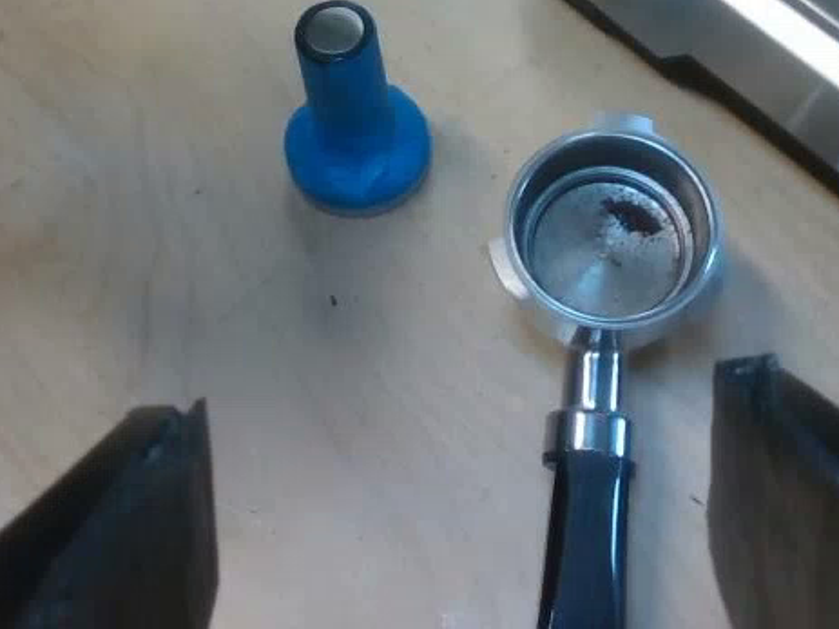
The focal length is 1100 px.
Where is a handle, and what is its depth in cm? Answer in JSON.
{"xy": [584, 588], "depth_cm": 29.0}
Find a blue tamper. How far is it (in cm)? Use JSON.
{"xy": [357, 144], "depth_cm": 36.3}
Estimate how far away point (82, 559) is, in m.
0.08
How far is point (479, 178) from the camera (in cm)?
38.7
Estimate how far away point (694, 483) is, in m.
0.33
